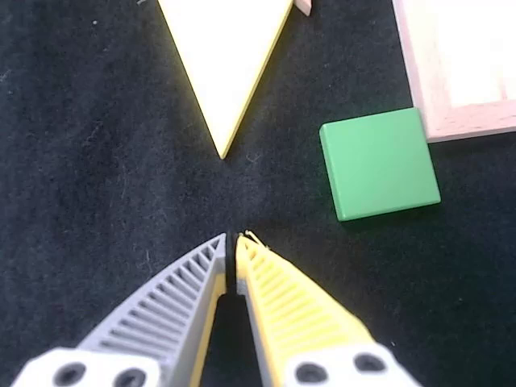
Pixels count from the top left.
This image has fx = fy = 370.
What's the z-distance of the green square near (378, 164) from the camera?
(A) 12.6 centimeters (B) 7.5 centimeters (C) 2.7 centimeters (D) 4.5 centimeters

A

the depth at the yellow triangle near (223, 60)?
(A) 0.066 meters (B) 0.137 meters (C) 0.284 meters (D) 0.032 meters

B

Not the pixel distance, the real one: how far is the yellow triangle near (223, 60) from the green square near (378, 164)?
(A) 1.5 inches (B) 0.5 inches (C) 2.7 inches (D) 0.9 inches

C

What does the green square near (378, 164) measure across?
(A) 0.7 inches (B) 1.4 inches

B

